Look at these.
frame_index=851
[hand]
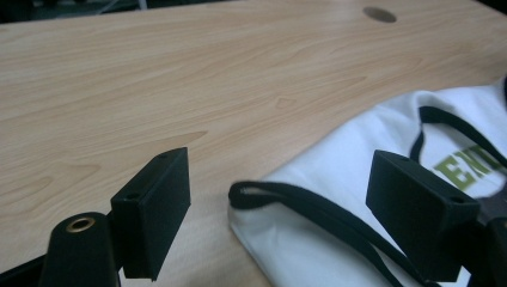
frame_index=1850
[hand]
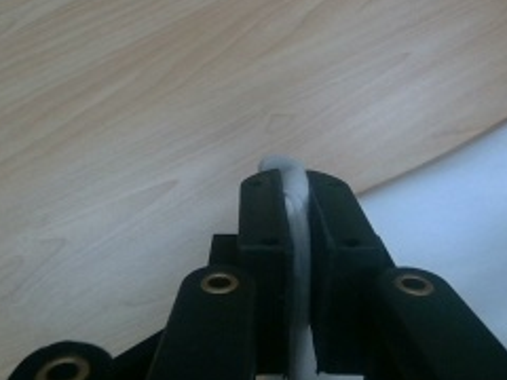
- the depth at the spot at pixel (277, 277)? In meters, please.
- 0.080 meters, roughly.
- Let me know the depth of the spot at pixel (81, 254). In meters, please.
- Roughly 0.260 meters.
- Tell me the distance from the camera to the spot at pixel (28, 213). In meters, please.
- Looks like 0.268 meters.
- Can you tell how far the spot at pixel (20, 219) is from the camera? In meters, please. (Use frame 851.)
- 0.137 meters.
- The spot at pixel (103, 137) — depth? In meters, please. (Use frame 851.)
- Somewhere near 0.176 meters.
